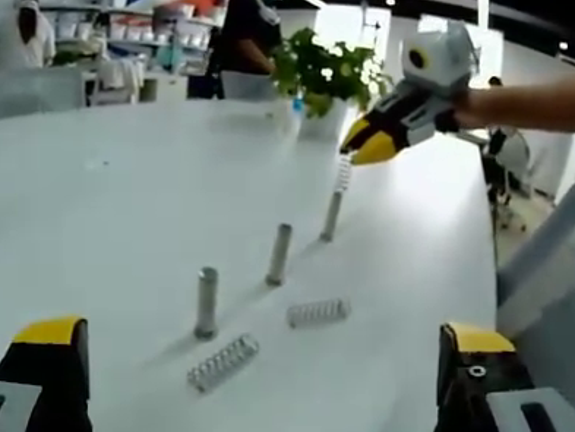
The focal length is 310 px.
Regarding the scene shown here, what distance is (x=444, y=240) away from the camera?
0.411 metres

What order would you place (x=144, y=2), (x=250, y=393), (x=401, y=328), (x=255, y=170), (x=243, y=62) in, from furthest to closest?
(x=144, y=2), (x=243, y=62), (x=255, y=170), (x=401, y=328), (x=250, y=393)

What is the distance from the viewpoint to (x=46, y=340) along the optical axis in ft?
0.237

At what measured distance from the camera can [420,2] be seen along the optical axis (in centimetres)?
397.0

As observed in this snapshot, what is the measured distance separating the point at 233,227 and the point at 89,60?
351.9cm

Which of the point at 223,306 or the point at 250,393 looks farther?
the point at 223,306

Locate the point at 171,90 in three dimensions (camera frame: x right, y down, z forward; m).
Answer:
(-1.223, -1.314, 2.922)

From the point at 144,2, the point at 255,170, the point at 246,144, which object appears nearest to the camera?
the point at 255,170

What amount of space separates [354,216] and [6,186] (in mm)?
526

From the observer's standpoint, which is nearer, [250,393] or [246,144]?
[250,393]

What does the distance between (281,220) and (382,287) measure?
158 millimetres

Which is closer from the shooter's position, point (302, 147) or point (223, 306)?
point (223, 306)

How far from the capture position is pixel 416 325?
0.253m

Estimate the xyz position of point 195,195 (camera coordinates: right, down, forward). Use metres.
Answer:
(-0.128, -0.027, 0.417)

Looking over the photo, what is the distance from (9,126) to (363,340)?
952 millimetres

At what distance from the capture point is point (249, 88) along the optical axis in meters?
1.462

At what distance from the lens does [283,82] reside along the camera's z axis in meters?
0.897

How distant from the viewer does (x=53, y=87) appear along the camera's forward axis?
79.1cm

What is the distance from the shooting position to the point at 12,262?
207 millimetres

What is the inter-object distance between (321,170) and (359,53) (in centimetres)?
45.2

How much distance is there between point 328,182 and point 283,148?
0.209m

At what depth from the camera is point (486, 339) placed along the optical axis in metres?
0.087

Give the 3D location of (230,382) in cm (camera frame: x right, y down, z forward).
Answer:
(-3.5, 11.0, 18.0)
